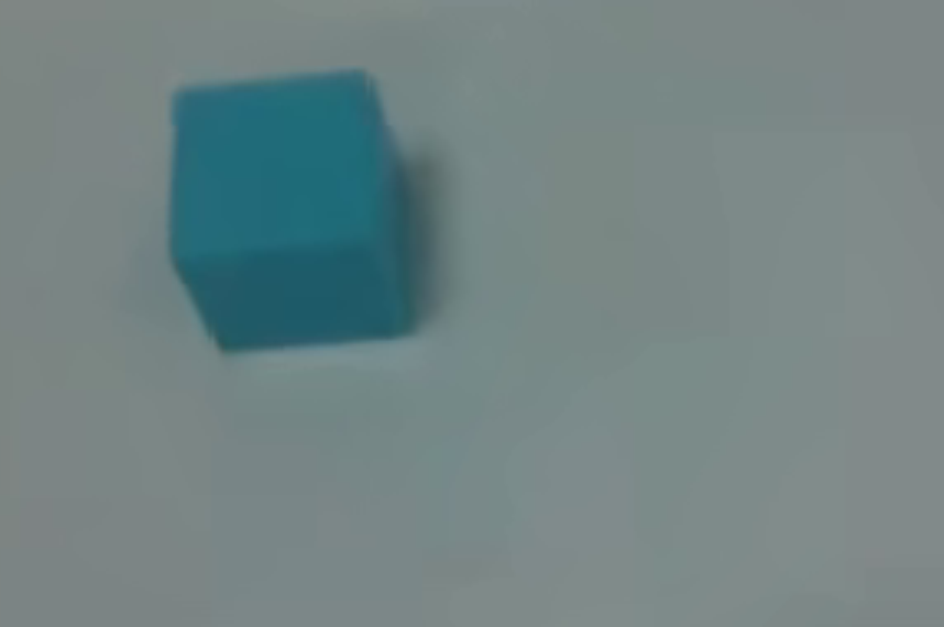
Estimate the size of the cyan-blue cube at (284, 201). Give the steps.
True size: about 5.2 cm
Endpoints: (274, 82), (298, 345)
Size in pixels = sqrt((298 - 274)^2 + (345 - 82)^2) = 264 px
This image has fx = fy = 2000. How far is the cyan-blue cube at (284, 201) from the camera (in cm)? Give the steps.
Depth = focal length * true size / size in pixels = 2000 * 5.2 / 264 = 39.4 cm
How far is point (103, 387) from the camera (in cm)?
40.1
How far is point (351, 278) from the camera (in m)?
0.38
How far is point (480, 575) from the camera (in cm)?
37.0
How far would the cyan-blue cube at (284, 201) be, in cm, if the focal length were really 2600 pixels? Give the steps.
Depth = focal length * true size / size in pixels = 2600 * 5.2 / 264 = 51.2 cm
